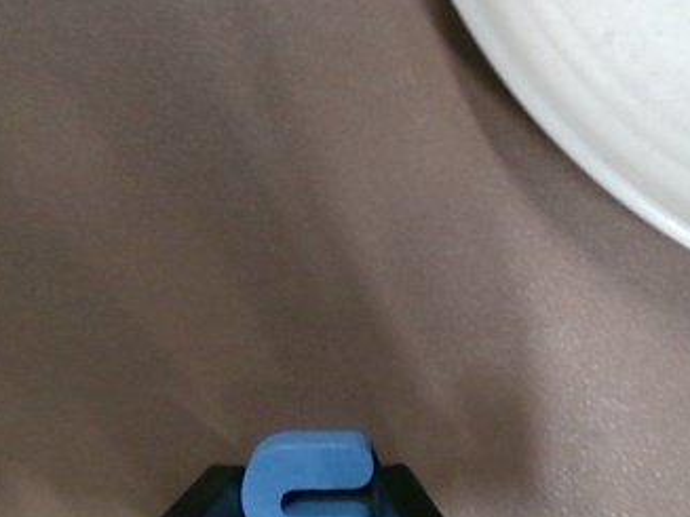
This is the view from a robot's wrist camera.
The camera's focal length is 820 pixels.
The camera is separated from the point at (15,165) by 15.0 cm.
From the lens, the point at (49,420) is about 15.6 cm away.
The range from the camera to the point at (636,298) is 15.1 cm.
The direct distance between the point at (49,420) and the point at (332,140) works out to 7.4 cm.
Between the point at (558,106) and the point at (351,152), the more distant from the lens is the point at (351,152).
